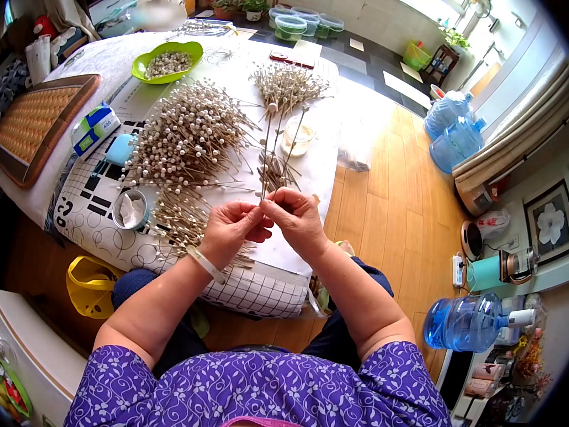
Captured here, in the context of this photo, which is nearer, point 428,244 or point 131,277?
point 131,277

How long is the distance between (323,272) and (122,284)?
13.20 inches

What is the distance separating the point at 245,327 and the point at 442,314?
0.883 meters

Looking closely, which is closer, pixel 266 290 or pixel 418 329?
pixel 266 290

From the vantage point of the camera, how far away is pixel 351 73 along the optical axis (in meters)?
1.455

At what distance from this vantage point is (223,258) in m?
0.296

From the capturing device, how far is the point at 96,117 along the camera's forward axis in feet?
1.158

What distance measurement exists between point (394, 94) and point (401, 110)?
23.4 centimetres

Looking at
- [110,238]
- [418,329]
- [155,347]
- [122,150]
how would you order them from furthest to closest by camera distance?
1. [418,329]
2. [122,150]
3. [110,238]
4. [155,347]

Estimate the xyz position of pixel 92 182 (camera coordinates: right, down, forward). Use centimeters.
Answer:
(-46.6, -7.6, 37.4)

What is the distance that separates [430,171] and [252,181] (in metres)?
1.248

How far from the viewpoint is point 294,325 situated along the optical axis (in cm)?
74.5

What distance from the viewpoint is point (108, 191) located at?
1.238ft

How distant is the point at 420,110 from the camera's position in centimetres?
143.6

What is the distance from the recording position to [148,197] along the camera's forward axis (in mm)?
391

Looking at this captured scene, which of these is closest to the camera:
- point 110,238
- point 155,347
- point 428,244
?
point 155,347

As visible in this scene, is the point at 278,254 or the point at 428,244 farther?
the point at 428,244

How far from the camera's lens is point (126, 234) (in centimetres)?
36.1

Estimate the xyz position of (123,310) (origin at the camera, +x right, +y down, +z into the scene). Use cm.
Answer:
(-22.9, 14.3, 22.7)

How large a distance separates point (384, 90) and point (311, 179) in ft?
4.973

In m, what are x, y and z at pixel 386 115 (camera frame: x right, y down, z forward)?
(0.687, -0.642, 1.233)

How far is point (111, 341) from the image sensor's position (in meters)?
0.183

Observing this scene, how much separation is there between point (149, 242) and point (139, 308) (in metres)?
0.163
